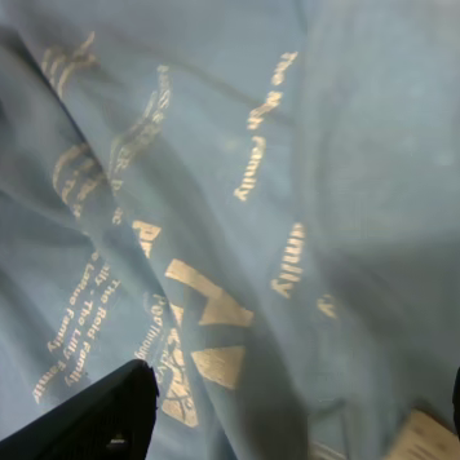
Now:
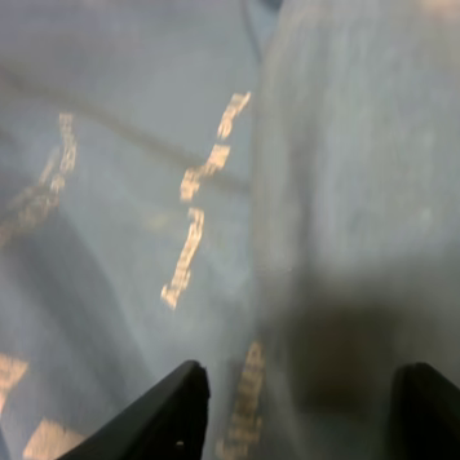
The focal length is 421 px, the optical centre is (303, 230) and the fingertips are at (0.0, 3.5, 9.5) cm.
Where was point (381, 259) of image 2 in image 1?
[379, 175]
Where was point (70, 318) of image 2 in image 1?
[180, 204]
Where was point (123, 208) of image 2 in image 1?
[207, 135]
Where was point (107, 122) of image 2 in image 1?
[194, 72]
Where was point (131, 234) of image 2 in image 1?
[213, 153]
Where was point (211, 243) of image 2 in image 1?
[267, 159]
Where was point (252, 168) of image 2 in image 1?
[296, 109]
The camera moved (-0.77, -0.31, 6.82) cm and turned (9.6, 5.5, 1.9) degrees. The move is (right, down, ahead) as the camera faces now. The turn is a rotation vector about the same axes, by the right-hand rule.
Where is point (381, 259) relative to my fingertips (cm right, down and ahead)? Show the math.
Same point in image 1: (379, 175)
Lens distortion: small
Corrected for the turn = (379, 175) rotated by (-9.6, -5.5, -1.9) degrees = (337, 244)
Shift in x = 337 - 381 = -44 px
Pixels from centre = 337 - 303 = 34 px
Depth = (focal length · move right - pixels from centre · move ahead) / shift = (421 · (-0.77) - 34 · 6.82) / (-44) = (-324.17 - 231.88) / (-44) = -556.05 / (-44) = 12.6 cm
Right of the camera = (x - centre x) · depth / focal length = (381 - 303) · 12.6 / 421 = 2.3 cm
Down from the camera = (y - centre y) · depth / focal length = (259 - 230) · 12.6 / 421 = 0.9 cm
From the fingertips = (right, down, depth) - fingertips = (2.3, 0.9, 12.6) - (0.0, 3.5, 9.5) = (2.3, -2.6, 3.1) cm
Would the fingertips close on that exact spot? no
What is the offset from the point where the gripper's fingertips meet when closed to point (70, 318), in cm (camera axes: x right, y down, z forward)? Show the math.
Same point in image 1: (180, 204)
Lens distortion: small
Corrected for the turn = (180, 204) rotated by (-9.6, -5.5, -1.9) degrees = (134, 280)
Shift in x = 134 - 70 = 64 px
Pixels from centre = 134 - 303 = -169 px
Depth = (focal length · move right - pixels from centre · move ahead) / shift = (421 · (-0.77) - (-169) · 6.82) / 64 = (-324.17 - (-1152.58)) / 64 = 828.41 / 64 = 12.9 cm
Right of the camera = (x - centre x) · depth / focal length = (70 - 303) · 12.9 / 421 = -7.1 cm
Down from the camera = (y - centre y) · depth / focal length = (318 - 230) · 12.9 / 421 = 2.7 cm
From the fingertips = (right, down, depth) - fingertips = (-7.1, 2.7, 12.9) - (0.0, 3.5, 9.5) = (-7.1, -0.8, 3.4) cm
Would the fingertips close on that exact spot? no
